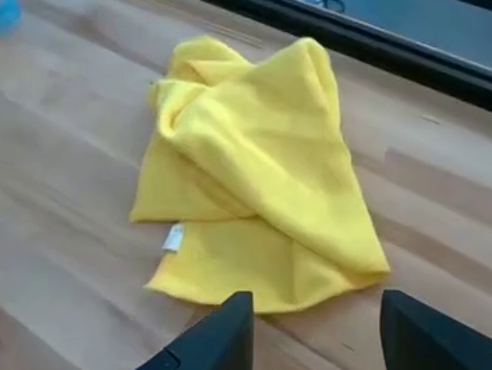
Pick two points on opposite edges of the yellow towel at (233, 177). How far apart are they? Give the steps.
True size ≈ 15.9 cm
Endpoints: (134, 206), (344, 146)
Size in the image = sqrt((344 - 134)^2 + (206 - 146)^2) = 218 px
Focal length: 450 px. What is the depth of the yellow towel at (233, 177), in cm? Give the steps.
Distance from the camera = focal length * true size / size in the image = 450 * 15.9 / 218 = 32.8 cm
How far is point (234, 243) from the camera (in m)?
0.313
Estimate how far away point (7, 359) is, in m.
0.291
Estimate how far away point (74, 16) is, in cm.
44.3
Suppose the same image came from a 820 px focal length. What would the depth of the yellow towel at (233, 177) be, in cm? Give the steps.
Distance from the camera = focal length * true size / size in the image = 820 * 15.9 / 218 = 59.8 cm
